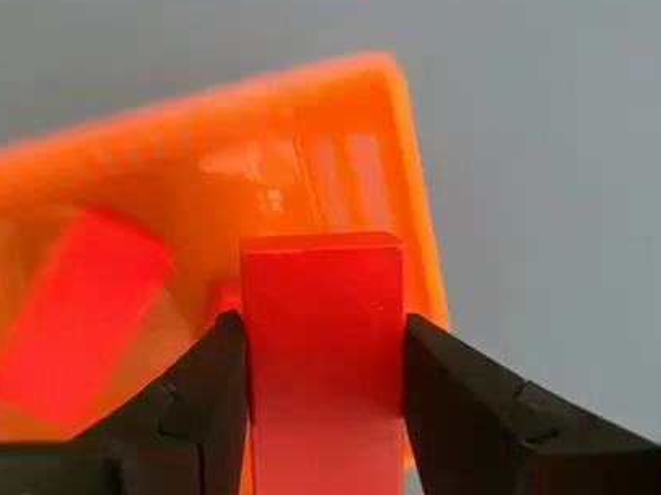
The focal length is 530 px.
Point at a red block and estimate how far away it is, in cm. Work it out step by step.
Location: (102, 275)
Edges: (28, 411), (132, 225)
Size in pixels = sqrt((132 - 28)^2 + (411 - 225)^2) = 213 px
Physical size: about 6.3 cm
Distance = focal length * physical size / size in pixels = 530 * 6.3 / 213 = 15.7 cm
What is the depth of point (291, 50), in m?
0.177
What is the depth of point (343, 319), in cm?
9.3
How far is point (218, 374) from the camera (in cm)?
7.6
